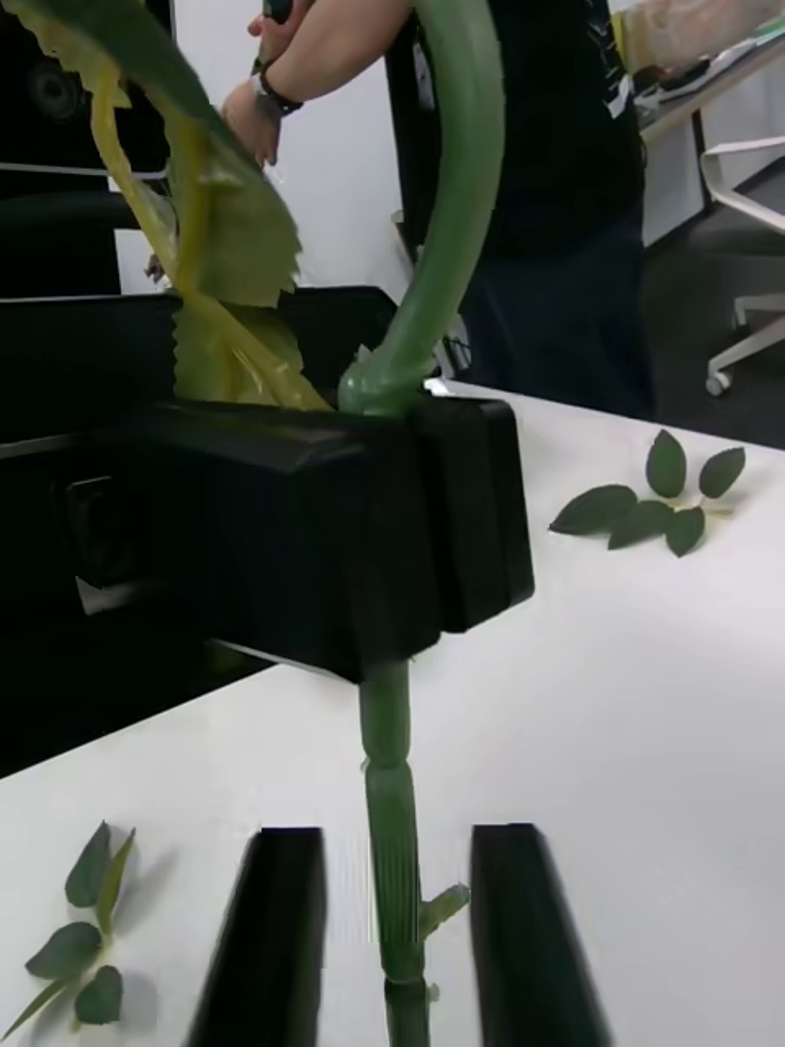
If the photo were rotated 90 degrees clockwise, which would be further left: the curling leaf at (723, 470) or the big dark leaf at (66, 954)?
the big dark leaf
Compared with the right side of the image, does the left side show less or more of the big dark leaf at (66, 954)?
more
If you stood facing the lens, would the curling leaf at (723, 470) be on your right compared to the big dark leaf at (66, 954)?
no
